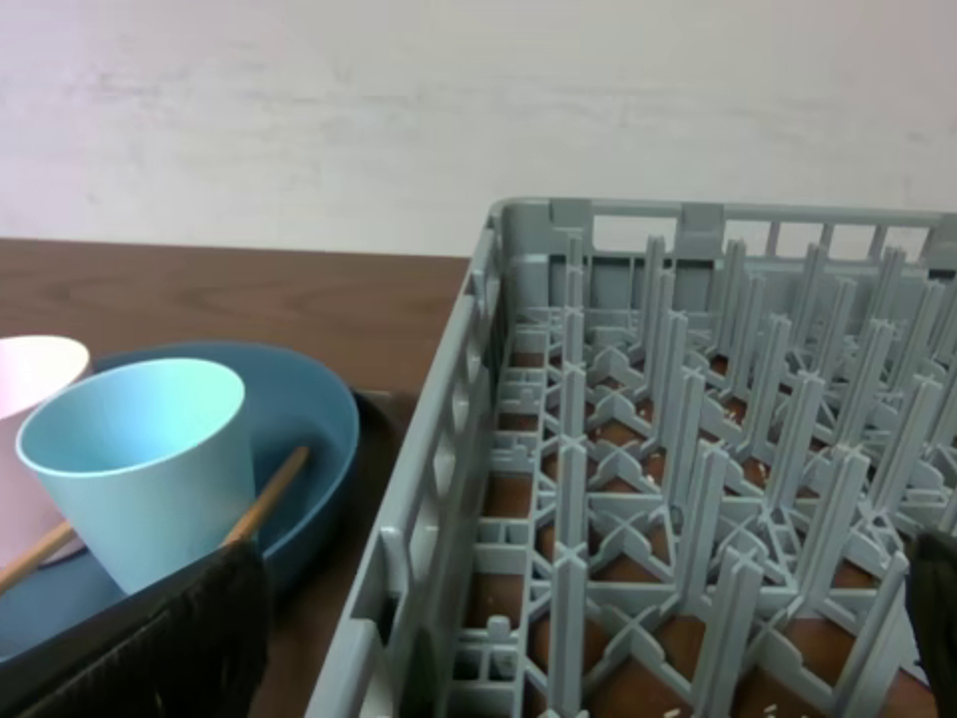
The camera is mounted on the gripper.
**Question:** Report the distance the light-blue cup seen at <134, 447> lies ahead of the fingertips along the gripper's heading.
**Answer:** 166 mm

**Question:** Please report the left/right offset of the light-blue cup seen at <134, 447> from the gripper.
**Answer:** left by 194 mm

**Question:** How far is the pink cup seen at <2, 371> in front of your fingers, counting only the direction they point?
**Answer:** 189 mm

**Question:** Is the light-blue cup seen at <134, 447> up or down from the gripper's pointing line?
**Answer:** down

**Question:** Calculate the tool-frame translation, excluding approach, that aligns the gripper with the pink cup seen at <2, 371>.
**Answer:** left by 262 mm, down by 57 mm

